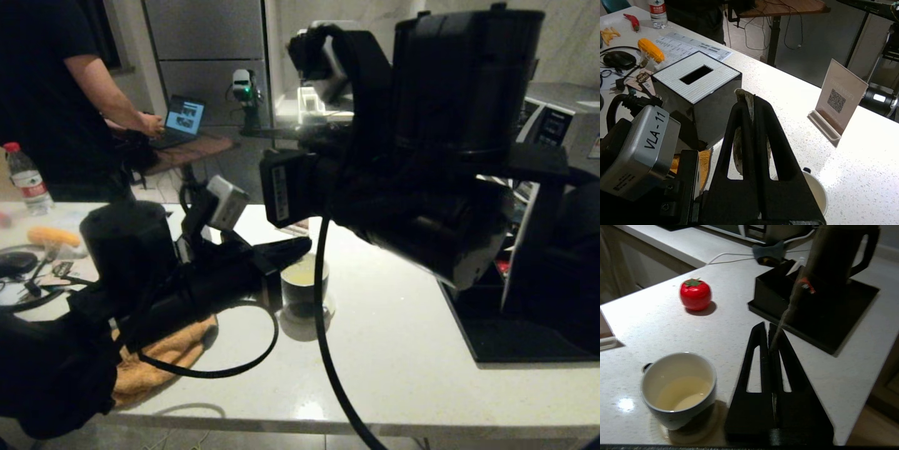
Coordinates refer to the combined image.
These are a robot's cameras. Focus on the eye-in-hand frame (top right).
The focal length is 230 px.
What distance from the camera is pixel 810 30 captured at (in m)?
1.84

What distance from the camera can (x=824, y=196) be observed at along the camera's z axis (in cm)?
36.5

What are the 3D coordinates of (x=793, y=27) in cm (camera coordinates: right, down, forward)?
(34.9, -68.8, 191.5)

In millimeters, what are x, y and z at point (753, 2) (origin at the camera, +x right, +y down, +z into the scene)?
(21, -598, 1276)

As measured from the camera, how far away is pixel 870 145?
1.823 ft

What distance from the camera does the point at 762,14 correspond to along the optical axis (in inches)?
48.43

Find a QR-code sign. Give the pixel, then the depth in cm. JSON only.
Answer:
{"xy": [840, 99], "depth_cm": 53.1}

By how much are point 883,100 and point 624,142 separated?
4.415 feet

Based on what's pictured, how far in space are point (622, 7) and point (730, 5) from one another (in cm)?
82.8

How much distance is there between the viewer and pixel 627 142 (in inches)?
5.03

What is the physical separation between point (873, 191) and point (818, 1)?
45.13 inches

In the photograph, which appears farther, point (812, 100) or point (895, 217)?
point (812, 100)

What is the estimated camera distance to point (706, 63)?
508mm

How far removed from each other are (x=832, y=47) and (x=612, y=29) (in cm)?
148.9

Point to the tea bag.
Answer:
(737, 146)

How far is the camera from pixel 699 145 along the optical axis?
0.49 metres

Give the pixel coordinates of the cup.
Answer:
(818, 194)

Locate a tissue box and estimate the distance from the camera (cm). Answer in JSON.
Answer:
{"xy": [697, 81], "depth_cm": 46.4}

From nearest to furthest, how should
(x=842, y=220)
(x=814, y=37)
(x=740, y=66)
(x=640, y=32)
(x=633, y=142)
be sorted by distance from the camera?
(x=633, y=142), (x=842, y=220), (x=740, y=66), (x=640, y=32), (x=814, y=37)

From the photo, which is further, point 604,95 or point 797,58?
point 797,58

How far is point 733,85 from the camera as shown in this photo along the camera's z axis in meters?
0.48
